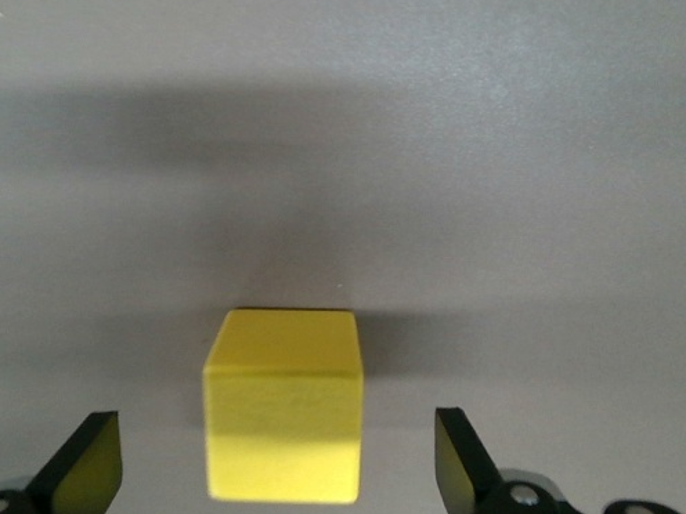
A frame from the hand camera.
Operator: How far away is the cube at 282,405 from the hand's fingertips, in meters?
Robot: 0.005
